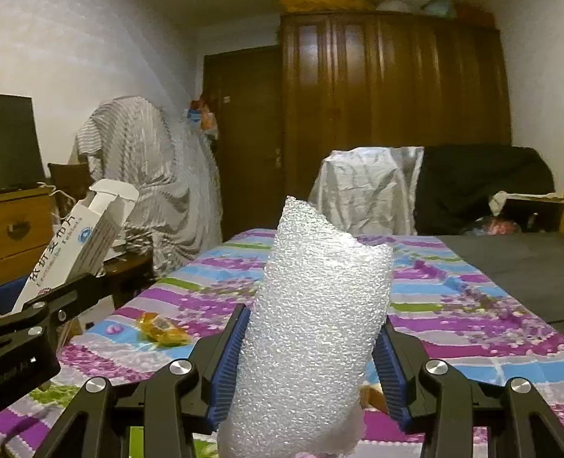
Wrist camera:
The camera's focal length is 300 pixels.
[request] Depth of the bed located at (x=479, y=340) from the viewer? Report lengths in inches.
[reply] About 17.0 in.
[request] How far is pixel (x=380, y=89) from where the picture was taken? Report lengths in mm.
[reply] About 2008 mm.
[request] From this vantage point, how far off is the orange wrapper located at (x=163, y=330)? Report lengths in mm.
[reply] About 473 mm.
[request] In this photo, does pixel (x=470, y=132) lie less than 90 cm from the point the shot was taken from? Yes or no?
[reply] No.
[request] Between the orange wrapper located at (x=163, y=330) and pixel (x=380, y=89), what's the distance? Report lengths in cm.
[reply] About 218.3 cm.
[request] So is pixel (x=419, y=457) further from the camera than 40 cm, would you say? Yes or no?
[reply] No.
